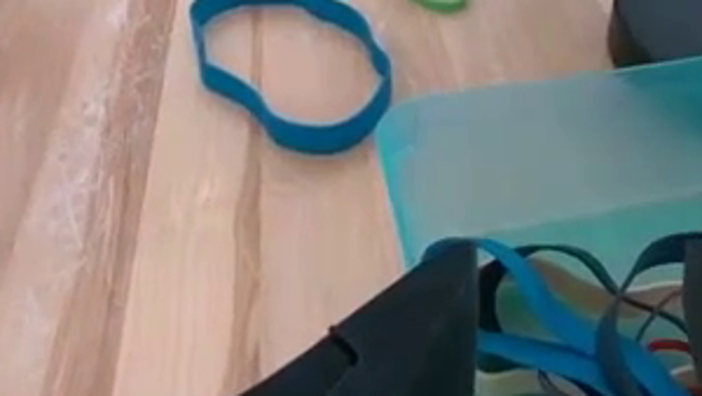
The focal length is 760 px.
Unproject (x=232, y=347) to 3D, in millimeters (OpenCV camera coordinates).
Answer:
(-39, 51, 282)

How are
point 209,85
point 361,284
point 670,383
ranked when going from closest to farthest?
point 670,383, point 361,284, point 209,85

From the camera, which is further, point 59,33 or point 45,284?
point 59,33

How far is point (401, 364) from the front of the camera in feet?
0.231

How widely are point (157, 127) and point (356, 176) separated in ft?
0.326

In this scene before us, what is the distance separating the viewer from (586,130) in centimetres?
33.2

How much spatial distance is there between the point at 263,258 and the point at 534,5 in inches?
8.47

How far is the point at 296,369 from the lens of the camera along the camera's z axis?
0.235ft

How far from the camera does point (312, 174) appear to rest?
1.109 ft

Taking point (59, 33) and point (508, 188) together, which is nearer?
point (508, 188)

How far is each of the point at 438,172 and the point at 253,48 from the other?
13.8 cm

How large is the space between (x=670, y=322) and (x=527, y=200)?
86 mm

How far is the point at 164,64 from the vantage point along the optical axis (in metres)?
0.407

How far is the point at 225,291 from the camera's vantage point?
0.300 m

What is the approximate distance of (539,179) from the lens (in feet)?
1.044

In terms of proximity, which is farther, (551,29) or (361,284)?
(551,29)

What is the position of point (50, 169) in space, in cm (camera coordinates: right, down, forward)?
(-12.6, -1.3, 35.9)

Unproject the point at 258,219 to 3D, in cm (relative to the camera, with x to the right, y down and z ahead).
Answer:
(-3.5, 0.8, 32.4)

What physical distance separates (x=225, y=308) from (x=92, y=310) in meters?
0.048

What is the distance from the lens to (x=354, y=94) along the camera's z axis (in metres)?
0.373

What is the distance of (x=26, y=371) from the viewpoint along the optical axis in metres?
0.288

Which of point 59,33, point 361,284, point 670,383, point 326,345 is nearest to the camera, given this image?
point 326,345

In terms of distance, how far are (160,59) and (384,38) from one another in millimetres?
114
